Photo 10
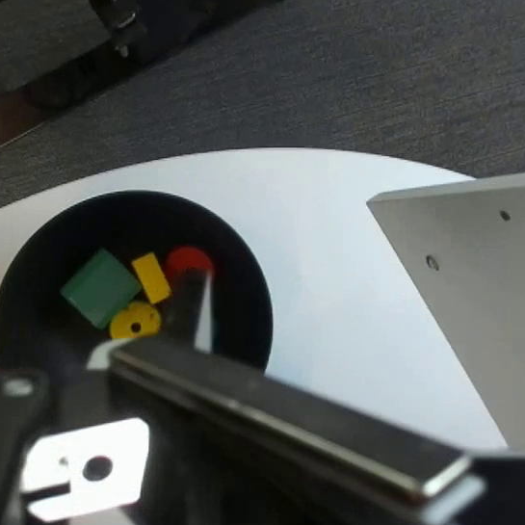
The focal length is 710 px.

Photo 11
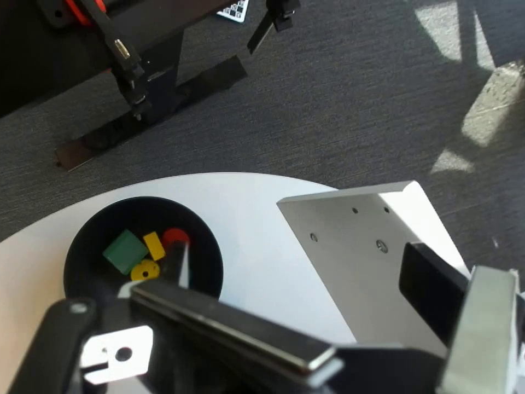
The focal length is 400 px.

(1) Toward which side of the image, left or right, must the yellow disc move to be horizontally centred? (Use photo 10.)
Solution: Right
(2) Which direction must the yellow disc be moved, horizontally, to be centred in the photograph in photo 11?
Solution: Right
